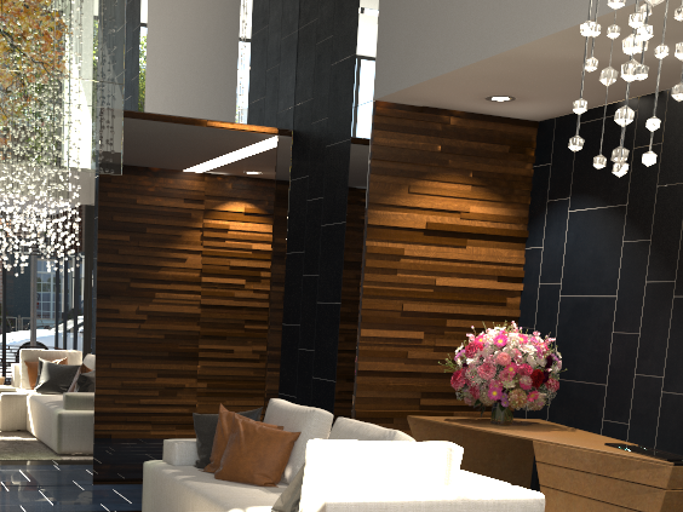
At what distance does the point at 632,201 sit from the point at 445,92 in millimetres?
1357

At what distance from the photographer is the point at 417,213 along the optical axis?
7544 millimetres

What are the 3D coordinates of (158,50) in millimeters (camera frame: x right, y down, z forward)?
(-1365, -1474, 8211)

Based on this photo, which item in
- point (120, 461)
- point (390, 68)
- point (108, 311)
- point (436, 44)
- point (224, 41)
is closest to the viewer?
point (436, 44)

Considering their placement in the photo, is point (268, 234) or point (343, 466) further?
point (268, 234)

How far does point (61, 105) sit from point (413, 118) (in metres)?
2.33

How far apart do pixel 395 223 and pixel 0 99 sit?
269 centimetres

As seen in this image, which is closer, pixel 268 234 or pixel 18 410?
pixel 18 410

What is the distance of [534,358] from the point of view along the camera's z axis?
688cm

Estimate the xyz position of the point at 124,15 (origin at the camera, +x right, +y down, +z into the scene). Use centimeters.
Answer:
(-140, -150, 717)

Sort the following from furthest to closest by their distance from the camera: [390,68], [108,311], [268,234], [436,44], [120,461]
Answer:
[268,234] > [108,311] > [120,461] > [390,68] > [436,44]

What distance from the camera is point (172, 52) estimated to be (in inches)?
325

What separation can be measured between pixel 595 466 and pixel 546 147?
9.31 feet

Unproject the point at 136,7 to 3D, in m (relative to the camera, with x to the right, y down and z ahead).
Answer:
(-1.51, -1.75, 8.15)

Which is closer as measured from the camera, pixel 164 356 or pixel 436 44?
pixel 436 44

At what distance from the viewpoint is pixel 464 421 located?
271 inches

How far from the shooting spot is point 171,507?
5883 mm

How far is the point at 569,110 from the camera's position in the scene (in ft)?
24.8

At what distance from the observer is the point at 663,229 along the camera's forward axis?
6678mm

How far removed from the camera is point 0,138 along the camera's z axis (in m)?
6.79

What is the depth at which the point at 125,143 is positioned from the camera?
9645 mm

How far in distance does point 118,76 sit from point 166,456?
250cm

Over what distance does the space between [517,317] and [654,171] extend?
1.54m
